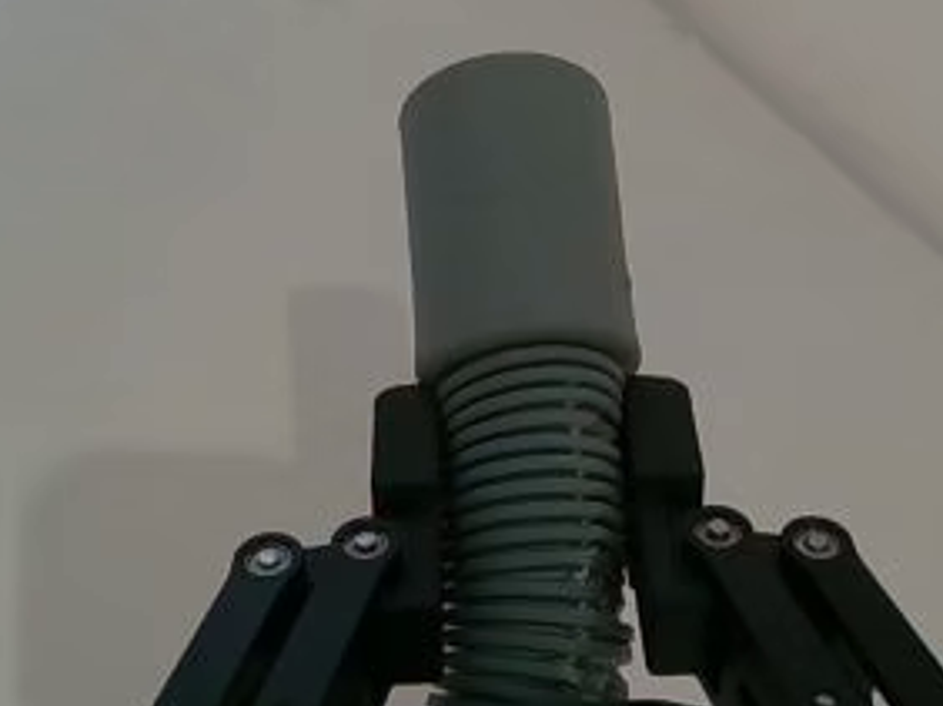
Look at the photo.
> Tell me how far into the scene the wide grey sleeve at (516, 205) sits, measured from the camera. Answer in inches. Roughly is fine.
Looks like 7 inches.
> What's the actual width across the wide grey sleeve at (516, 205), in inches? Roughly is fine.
Something like 1 inch.
